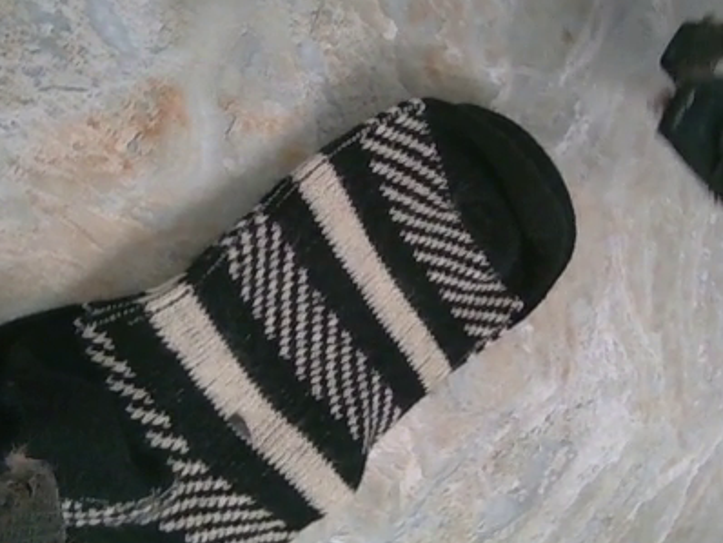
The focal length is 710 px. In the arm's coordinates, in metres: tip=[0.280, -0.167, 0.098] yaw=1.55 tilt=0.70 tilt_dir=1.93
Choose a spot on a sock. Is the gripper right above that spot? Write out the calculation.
Sock: at (275, 351)
Where the gripper would land: (174, 335)
Offset right in the image ≈ 0.024 m
Offset up in the image ≈ -0.009 m
Image right, in the arm's axes = (cos(yaw), sin(yaw)) = (cos(1.55), sin(1.55)) = (0.021, 1.000)
Image up, in the arm's axes = (-sin(yaw), cos(yaw)) = (-1.000, 0.021)
Move = offset right × image right + offset up × image up = 0.024 × (0.021, 1.000) + (-0.009) × (-1.000, 0.021) = (0.010, 0.024) m
Goal = tip + move = (0.280, -0.167) + (0.010, 0.024) = (0.290, -0.143) m
Length of the move = √(0.010² + 0.024²) = 0.026 m
Lined up (within 0.02 m)? 0.026 ≥ 0.02, so no
